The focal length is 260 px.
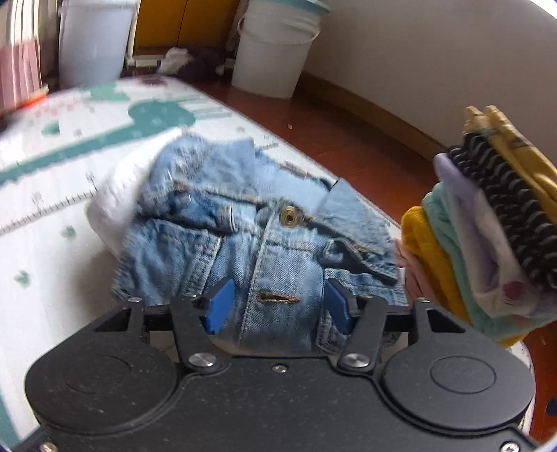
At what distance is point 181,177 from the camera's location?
189 millimetres

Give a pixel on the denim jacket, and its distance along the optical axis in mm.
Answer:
[243,223], 178 mm

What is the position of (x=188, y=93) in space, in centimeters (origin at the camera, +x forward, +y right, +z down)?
(72.2, -29.0, -42.9)

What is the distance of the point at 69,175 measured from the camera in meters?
0.316

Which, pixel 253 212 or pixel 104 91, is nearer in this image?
pixel 253 212

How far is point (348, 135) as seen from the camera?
2.695 ft

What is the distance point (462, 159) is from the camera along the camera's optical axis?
209mm

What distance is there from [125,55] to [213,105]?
1.671 feet

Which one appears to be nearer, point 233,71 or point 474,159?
point 474,159

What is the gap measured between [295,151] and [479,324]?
51.3cm

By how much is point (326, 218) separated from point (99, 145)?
45.3cm

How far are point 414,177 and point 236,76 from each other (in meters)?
0.789

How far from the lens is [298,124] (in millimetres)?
757

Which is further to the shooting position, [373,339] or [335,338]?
[335,338]

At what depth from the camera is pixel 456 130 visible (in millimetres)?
808

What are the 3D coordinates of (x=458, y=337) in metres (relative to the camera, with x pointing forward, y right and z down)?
(0.062, 0.056, 0.035)

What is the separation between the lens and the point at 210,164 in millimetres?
213

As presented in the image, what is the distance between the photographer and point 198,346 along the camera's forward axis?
0.217 feet
